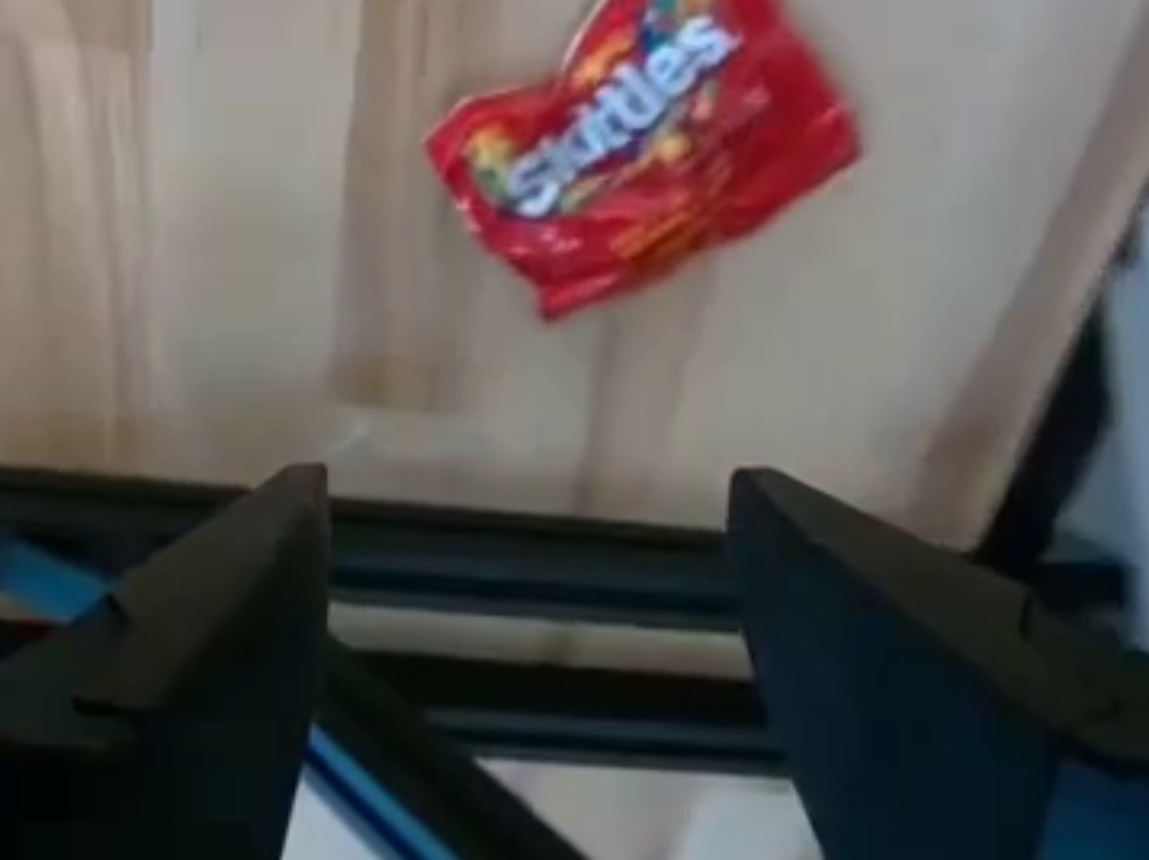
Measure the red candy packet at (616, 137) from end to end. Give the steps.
True span ≈ 8.0 cm
Endpoints: (476, 233), (784, 23)
Apparent span = √((784 − 476)² + (233 − 23)²) = 373 px
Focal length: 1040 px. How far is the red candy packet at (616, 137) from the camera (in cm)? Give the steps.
Depth = focal length × true span ÷ apparent span = 1040 × 8.0 ÷ 373 = 22.3 cm
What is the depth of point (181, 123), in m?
0.23
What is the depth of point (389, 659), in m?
0.29
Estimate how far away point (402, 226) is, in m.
0.24
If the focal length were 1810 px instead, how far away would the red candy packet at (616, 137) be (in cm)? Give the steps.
Depth = focal length × true span ÷ apparent span = 1810 × 8.0 ÷ 373 = 38.8 cm
